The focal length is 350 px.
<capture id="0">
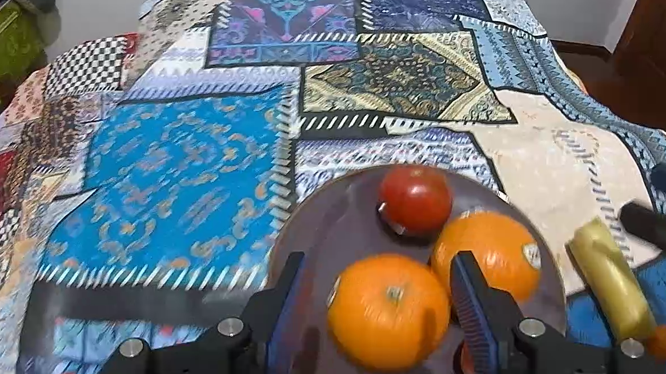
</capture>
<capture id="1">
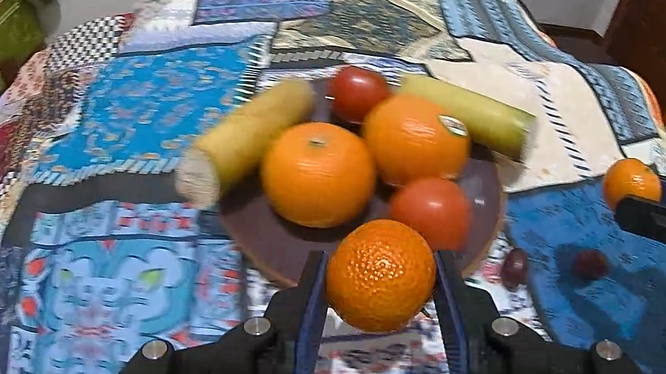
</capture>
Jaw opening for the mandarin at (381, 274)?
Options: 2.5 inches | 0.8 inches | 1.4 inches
1.4 inches
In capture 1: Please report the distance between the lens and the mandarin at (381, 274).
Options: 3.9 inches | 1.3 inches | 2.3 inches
3.9 inches
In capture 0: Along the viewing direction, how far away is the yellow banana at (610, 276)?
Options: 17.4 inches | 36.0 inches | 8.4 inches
8.4 inches
